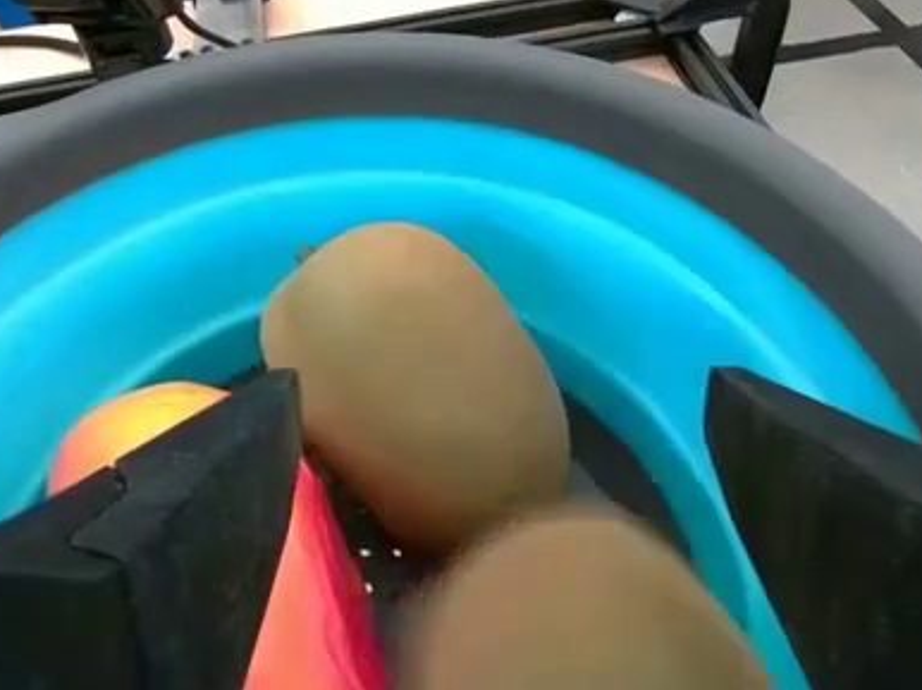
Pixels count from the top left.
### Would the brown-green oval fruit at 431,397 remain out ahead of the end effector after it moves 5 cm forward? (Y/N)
N

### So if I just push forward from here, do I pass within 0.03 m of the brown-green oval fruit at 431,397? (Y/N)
Y

